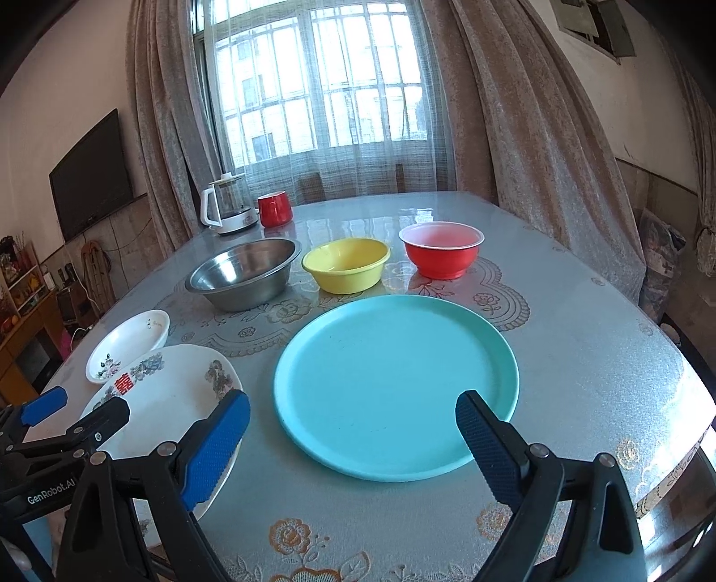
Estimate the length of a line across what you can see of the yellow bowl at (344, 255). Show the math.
Actual size: about 9.5 cm
Opposite edges: (309, 272), (387, 259)
Apparent size = sqrt((387 - 309)^2 + (272 - 259)^2) = 79 px
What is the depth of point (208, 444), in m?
0.072
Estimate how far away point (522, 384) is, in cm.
19.4
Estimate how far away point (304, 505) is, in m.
0.141
